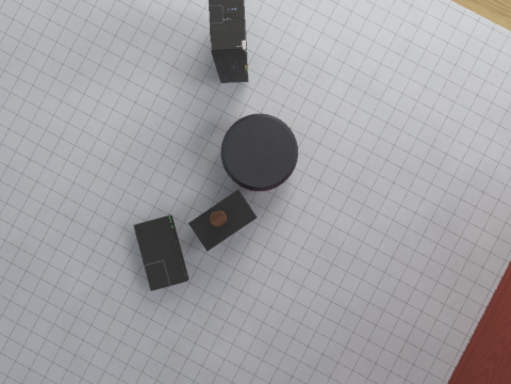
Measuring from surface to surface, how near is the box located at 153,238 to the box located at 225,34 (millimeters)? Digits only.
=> 163
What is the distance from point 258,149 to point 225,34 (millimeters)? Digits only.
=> 126
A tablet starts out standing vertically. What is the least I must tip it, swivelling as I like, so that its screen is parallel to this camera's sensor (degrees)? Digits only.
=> 89
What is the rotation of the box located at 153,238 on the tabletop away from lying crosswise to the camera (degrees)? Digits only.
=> 75
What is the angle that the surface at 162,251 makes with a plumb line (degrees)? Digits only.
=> 90
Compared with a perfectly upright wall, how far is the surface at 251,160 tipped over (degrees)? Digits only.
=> 90
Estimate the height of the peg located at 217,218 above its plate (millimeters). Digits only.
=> 23
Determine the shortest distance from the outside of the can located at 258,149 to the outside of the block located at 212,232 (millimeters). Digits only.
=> 5
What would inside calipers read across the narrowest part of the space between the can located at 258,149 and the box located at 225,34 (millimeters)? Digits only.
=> 44
